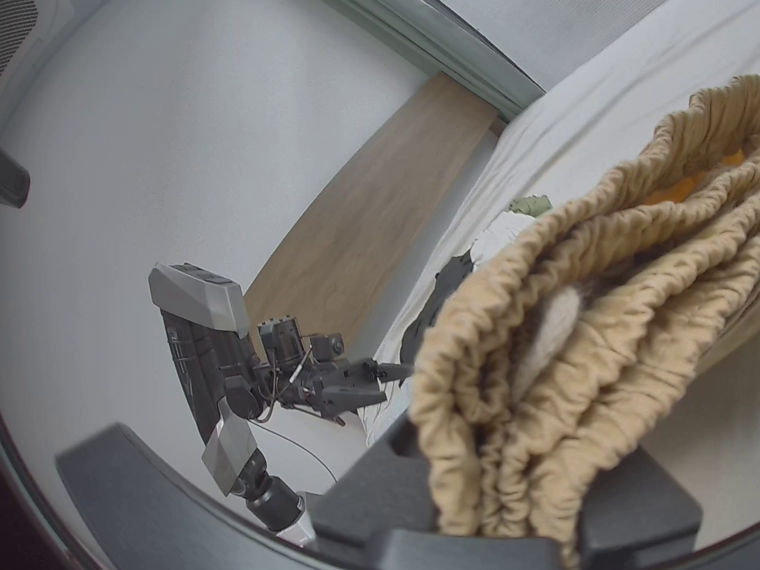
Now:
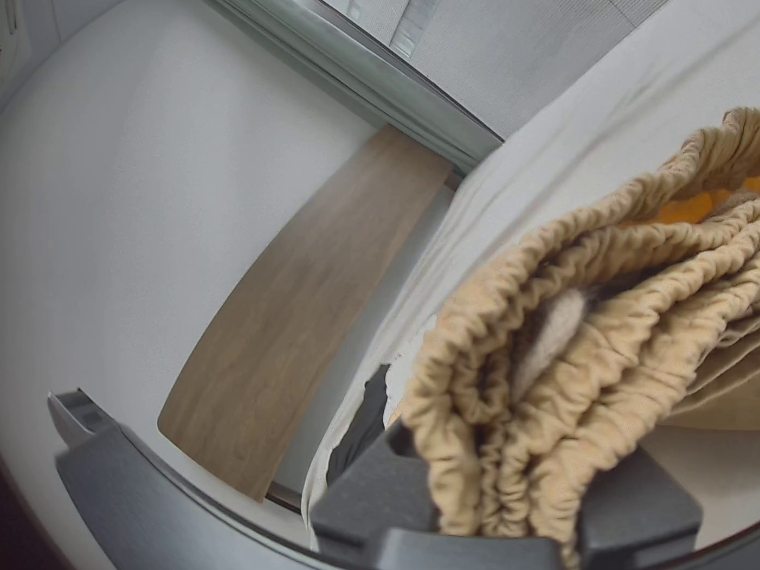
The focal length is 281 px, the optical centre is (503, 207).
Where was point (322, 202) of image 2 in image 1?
[386, 135]
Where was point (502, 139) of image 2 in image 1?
[543, 90]
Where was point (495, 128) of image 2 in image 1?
[536, 79]
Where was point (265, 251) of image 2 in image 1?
[337, 176]
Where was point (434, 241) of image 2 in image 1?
[485, 171]
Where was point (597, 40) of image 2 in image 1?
[635, 6]
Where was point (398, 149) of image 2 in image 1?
[450, 93]
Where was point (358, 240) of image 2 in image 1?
[418, 169]
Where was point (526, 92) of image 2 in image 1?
[568, 47]
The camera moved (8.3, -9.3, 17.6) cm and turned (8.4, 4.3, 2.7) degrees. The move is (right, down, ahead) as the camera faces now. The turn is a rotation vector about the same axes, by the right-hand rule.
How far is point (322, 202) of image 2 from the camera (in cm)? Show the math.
In image 1: (386, 135)
Lens distortion: too large to triangulate
Estimated depth ~ 93.8 cm
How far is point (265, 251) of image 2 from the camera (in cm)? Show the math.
In image 1: (337, 176)
Lens distortion: too large to triangulate
Estimated depth ~ 75.7 cm
